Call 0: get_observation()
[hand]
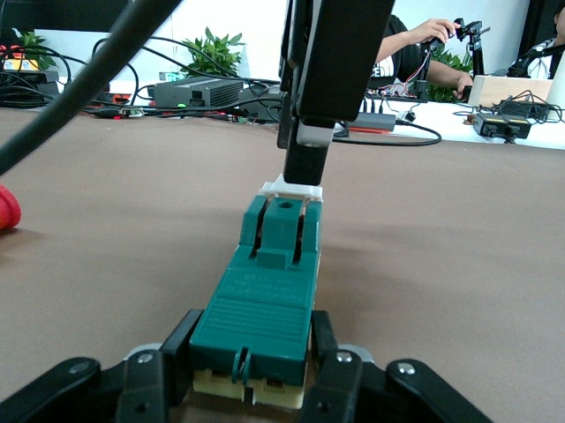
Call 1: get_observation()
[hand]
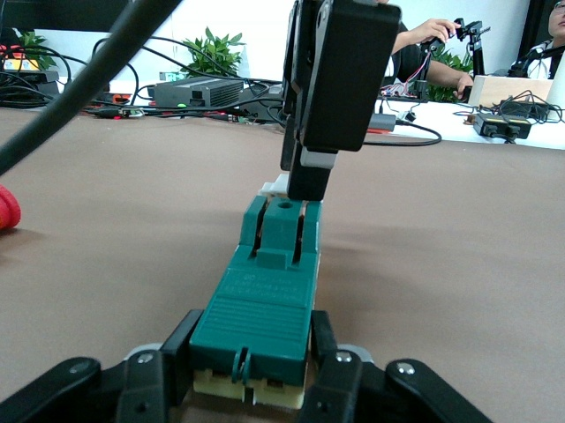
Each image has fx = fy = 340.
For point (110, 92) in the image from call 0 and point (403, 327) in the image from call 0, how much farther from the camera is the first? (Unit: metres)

0.587 m

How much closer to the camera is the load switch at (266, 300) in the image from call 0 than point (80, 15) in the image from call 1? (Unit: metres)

0.587 m

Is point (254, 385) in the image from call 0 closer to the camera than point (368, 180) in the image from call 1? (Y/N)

Y

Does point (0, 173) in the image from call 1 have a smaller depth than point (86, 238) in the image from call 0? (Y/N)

Y

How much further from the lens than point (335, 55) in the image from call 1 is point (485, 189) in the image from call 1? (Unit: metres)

0.225 m

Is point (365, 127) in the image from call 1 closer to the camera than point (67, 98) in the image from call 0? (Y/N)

N

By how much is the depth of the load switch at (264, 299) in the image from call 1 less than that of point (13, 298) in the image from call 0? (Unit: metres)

0.035 m

